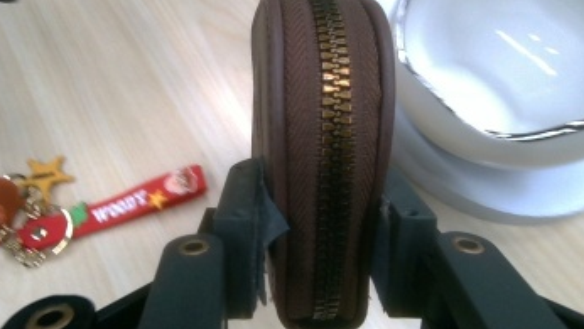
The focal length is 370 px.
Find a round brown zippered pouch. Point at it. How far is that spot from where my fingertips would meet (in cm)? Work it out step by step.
Where the fingertips would meet: pixel (305, 183), depth ≈ 11.2 cm
Round brown zippered pouch: pixel (323, 48), depth ≈ 7.8 cm
Ahead = object depth - fingertip depth = 7.8 - 11.2 = -3.4 cm
Right of the fingertips ≈ 0.1 cm
Down from the fingertips ≈ -3.1 cm
Distance = √(ahead² + right² + down²) = √((-3.4)² + 0.1² + (-3.1)²) = 4.6 cm
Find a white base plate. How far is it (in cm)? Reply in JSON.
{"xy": [522, 198], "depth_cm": 21.1}
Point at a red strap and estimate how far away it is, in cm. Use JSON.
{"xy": [178, 186], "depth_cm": 20.8}
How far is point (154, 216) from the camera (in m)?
0.21
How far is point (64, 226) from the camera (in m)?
0.20
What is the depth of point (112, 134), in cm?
23.8
